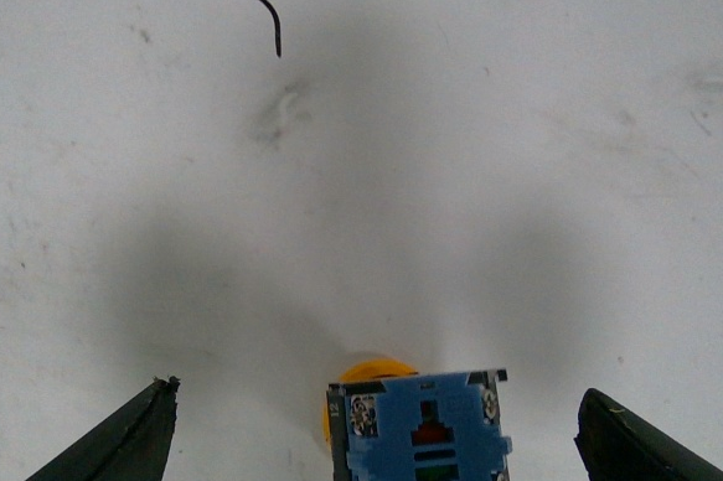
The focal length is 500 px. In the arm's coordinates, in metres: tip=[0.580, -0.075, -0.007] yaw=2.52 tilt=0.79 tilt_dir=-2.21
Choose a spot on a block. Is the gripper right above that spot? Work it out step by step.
Block: at (429, 456)
Spot straight below the gripper: (369, 384)
Offset right in the image ~ 0.011 m
Offset up in the image ~ -0.013 m
Image right, in the arm's axes = (cos(yaw), sin(yaw)) = (cos(2.52), sin(2.52)) = (-0.813, 0.582)
Image up, in the arm's axes = (-sin(yaw), cos(yaw)) = (-0.582, -0.813)
Move = offset right * image right + offset up * image up = 0.011 * (-0.813, 0.582) + (-0.013) * (-0.582, -0.813) = (-0.001, 0.017) m
Goal = tip + move = (0.580, -0.075) + (-0.001, 0.017) = (0.579, -0.058) m
Distance to move = sqrt((-0.001)**2 + 0.017**2) = 0.017 m
Lined up (within 0.02 m)? 0.017 < 0.02, so yes
